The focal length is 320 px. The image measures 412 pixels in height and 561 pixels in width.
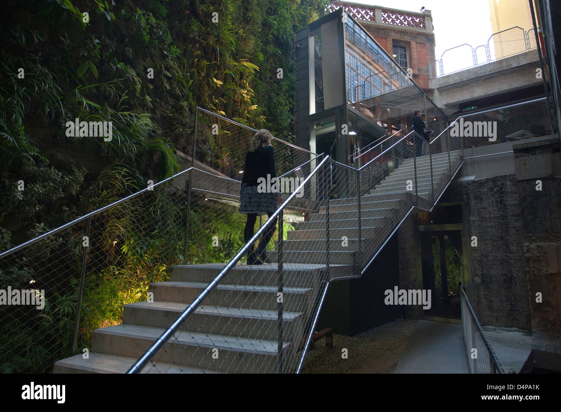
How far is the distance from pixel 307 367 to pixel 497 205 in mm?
4820

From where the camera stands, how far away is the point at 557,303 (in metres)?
4.67

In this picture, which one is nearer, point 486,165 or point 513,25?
point 486,165

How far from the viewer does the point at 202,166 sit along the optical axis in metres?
4.79

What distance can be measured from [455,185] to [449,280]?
2.19m

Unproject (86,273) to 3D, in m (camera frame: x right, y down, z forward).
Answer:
(-2.08, 0.72, 3.49)

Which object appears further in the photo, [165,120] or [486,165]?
[486,165]

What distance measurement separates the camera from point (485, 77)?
37.3 feet

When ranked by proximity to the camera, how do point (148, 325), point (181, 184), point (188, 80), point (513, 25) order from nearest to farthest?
point (148, 325), point (181, 184), point (188, 80), point (513, 25)

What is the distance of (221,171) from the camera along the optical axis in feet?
18.9

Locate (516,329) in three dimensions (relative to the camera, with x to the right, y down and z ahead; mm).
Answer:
(4193, 2191, 5766)

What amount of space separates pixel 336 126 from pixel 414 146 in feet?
6.91

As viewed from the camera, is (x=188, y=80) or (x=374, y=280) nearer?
(x=188, y=80)

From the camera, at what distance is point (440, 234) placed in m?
7.53

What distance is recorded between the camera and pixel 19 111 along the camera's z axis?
3.08 metres

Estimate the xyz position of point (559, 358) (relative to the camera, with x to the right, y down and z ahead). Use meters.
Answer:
(3.87, 2.12, 4.50)

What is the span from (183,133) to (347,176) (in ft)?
10.9

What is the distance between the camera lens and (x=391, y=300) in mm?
7312

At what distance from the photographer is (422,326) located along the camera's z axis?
6680mm

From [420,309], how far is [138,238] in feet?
21.4

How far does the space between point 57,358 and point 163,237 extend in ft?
5.10

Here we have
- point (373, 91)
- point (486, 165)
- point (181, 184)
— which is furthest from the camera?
point (373, 91)

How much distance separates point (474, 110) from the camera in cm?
1248
